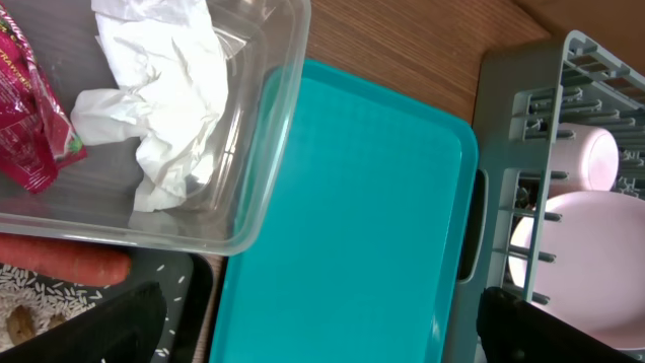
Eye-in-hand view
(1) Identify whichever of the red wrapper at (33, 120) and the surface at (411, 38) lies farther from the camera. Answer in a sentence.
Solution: Between the red wrapper at (33, 120) and the surface at (411, 38), the one lying at greater depth is the surface at (411, 38).
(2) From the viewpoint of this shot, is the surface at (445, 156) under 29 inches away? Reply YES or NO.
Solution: YES
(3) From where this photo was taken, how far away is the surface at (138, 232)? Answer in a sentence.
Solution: The surface at (138, 232) lies at roughly 7.2 inches from the camera.
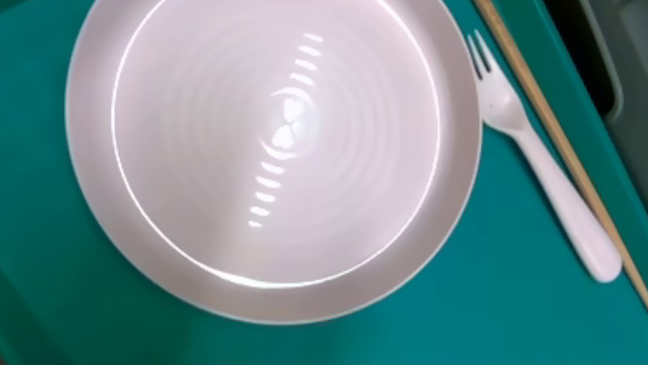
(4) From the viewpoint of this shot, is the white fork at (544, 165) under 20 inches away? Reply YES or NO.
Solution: YES
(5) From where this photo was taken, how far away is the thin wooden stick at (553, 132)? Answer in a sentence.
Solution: The thin wooden stick at (553, 132) lies at roughly 11.8 inches from the camera.
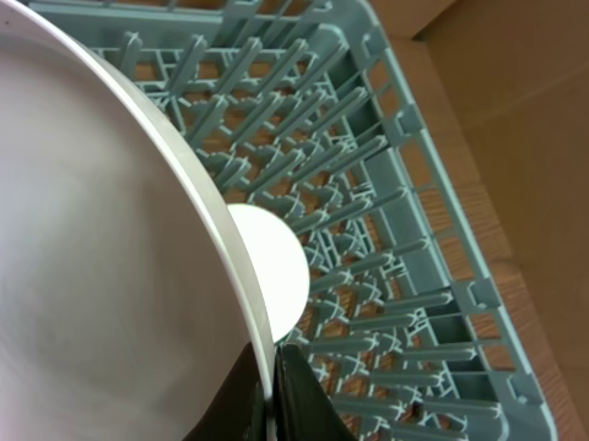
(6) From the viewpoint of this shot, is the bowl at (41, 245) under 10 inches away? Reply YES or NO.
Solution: YES
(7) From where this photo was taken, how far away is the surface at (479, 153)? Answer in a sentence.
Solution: The surface at (479, 153) lies at roughly 24.0 inches from the camera.
